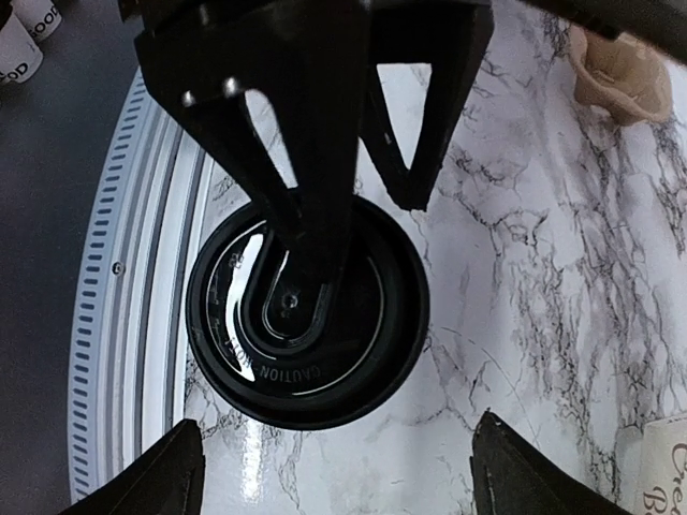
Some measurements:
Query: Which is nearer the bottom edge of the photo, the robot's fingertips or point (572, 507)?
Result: point (572, 507)
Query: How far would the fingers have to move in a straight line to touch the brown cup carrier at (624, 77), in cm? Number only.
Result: 37.4
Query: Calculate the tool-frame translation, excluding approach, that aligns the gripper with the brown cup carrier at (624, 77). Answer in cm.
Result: right by 26.8, up by 12.9
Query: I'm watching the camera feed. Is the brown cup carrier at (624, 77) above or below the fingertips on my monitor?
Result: above
